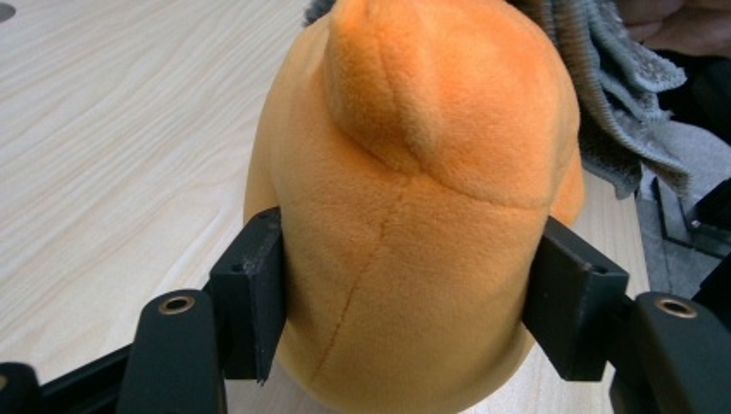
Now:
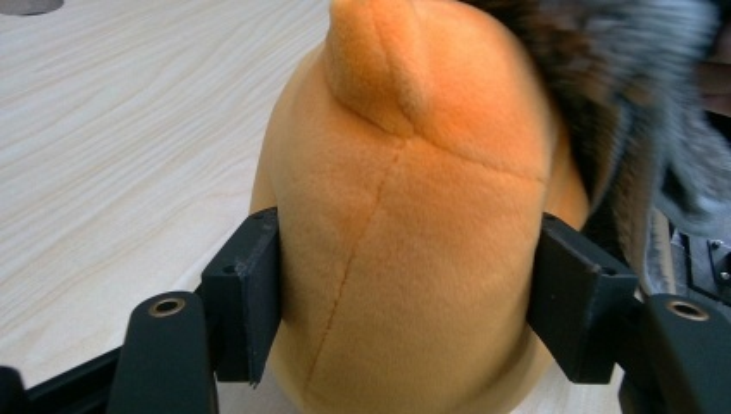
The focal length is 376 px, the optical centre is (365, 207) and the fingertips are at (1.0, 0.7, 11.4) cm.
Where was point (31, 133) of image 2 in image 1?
[2, 144]
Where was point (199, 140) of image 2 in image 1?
[174, 136]
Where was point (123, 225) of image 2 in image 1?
[109, 223]
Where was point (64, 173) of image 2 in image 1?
[42, 179]
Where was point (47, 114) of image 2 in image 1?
[16, 124]
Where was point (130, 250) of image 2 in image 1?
[119, 247]
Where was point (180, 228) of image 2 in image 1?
[166, 221]
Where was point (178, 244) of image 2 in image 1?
[166, 235]
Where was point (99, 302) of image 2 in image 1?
[95, 297]
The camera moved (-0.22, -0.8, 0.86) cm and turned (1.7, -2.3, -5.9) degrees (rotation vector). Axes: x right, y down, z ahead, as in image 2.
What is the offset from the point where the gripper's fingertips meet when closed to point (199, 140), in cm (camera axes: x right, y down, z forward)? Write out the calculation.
Same point in image 1: (174, 136)
Lens distortion: small
With the camera's turn undone = (174, 136) rotated by (-1.7, 2.3, 5.9) degrees = (201, 131)
Parallax in y = 131 - 140 = -9 px, too small to triangulate
Depth ≈ 23.3 cm
Right of the camera = (x - centre x) * depth / focal length = (199 - 365) * 23.3 / 376 = -10.3 cm
Down from the camera = (y - centre y) * depth / focal length = (140 - 207) * 23.3 / 376 = -4.2 cm
From the fingertips = (right, down, depth) - fingertips = (-10.3, -4.2, 23.3) - (1.0, 0.7, 11.4) = (-11.3, -4.9, 11.9) cm
If I closed now, would that point be between the fingertips? no
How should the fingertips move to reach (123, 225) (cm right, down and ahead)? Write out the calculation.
Same point in image 1: (109, 223)
Lens distortion: small
With the camera's turn undone = (109, 223) rotated by (-1.7, 2.3, 5.9) degrees = (129, 209)
Parallax in y = 209 - 225 = -16 px
Pixels from centre = 209 - 207 = 2 px
Depth = (focal length * move down - pixels from centre * move ahead) / parallax = (376 * (-0.8) - 2 * 0.86) / (-16) = (-300.8 - 1.72) / (-16) = -302.52 / (-16) = 18.9 cm
Right of the camera = (x - centre x) * depth / focal length = (123 - 365) * 18.9 / 376 = -12.2 cm
Down from the camera = (y - centre y) * depth / focal length = (225 - 207) * 18.9 / 376 = 0.9 cm
From the fingertips = (right, down, depth) - fingertips = (-12.2, 0.9, 18.9) - (1.0, 0.7, 11.4) = (-13.2, 0.2, 7.5) cm
If I closed now, would that point be between the fingertips? no
